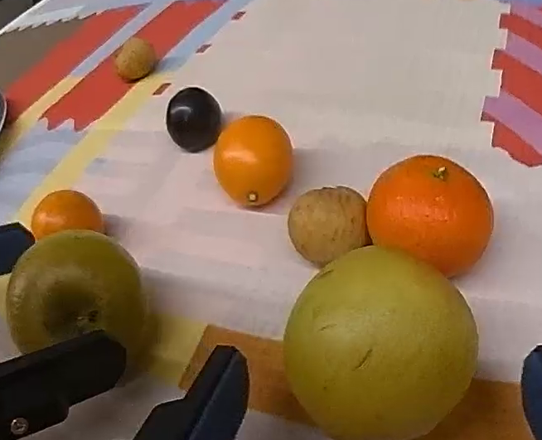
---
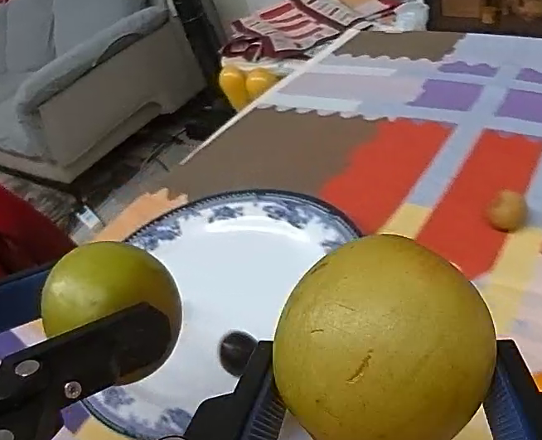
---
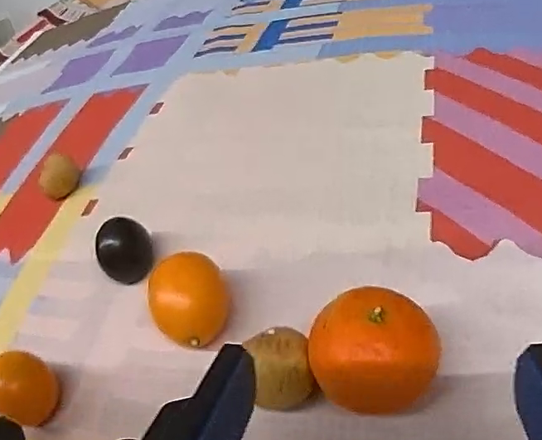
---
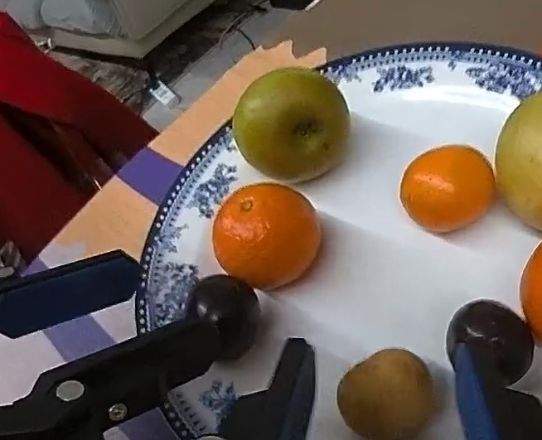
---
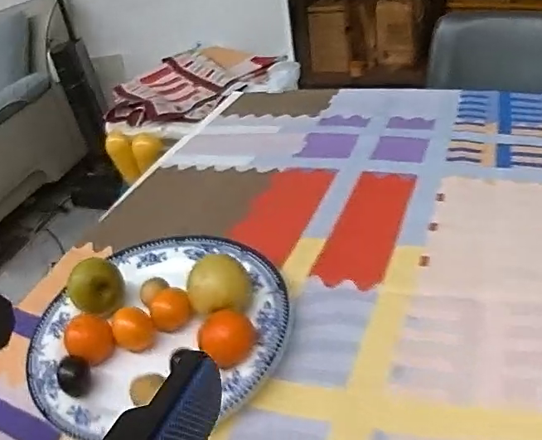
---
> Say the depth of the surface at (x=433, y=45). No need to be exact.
Maybe 728 mm.
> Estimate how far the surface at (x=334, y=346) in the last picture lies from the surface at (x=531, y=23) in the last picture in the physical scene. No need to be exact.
About 614 mm, straight-line.
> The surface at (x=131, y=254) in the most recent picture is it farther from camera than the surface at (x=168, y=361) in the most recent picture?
yes
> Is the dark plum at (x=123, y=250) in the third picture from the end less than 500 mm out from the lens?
yes
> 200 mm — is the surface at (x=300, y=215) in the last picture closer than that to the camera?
no
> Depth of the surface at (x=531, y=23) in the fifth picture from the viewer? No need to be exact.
667 mm.
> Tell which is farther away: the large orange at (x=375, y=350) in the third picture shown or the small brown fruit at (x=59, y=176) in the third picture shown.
The small brown fruit is further.
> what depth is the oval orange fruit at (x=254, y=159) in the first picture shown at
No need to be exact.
That's 189 mm.
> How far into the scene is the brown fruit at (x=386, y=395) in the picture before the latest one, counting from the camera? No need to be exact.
128 mm or so.
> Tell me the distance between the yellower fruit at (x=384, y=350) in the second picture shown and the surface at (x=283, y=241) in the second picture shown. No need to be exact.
I'd say 280 mm.
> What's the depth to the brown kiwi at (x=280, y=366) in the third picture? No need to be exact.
Depth: 154 mm.
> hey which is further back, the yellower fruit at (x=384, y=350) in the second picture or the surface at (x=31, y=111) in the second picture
Probably the surface at (x=31, y=111) in the second picture.
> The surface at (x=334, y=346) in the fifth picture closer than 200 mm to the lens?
no
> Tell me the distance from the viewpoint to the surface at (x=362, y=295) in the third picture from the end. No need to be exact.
It's about 153 mm away.
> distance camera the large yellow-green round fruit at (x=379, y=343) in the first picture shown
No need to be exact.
It's 103 mm away.
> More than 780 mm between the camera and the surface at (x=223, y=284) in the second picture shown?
no
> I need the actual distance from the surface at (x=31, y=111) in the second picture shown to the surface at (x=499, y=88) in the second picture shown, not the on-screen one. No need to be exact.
About 1628 mm, straight-line.
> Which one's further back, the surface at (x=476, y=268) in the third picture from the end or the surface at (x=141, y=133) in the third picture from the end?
The surface at (x=141, y=133) in the third picture from the end is more distant.
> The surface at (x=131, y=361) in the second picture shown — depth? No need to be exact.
I'd estimate 149 mm.
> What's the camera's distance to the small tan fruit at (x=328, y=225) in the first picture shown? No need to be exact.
Maybe 161 mm.
